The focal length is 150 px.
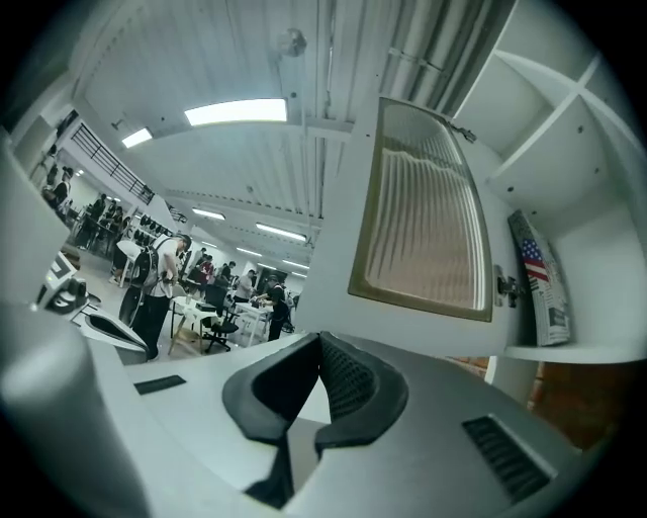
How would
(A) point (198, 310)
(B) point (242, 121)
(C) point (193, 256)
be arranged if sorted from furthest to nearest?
(C) point (193, 256) → (A) point (198, 310) → (B) point (242, 121)

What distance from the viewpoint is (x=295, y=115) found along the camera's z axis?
1.155m

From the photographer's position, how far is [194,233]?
12.492 feet

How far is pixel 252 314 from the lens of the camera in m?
2.860

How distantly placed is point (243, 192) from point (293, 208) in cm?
112.8

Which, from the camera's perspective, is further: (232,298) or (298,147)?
(232,298)

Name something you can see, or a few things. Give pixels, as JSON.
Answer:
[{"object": "door", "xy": [426, 234]}]

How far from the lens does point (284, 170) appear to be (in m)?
2.039

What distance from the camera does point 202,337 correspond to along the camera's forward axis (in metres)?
1.921

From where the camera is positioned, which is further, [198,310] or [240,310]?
[240,310]

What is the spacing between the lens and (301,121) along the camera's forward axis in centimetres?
114.4

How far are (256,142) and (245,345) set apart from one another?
3.479m

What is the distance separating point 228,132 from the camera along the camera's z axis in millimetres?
1508

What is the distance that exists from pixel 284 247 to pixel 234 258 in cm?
164.8

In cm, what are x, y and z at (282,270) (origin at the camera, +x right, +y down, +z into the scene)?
(-105.4, 39.0, 405.8)

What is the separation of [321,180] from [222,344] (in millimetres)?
3090

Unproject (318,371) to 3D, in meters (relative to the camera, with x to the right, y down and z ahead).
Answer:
(-0.002, 0.088, 0.100)

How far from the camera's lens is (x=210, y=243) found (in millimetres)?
4072
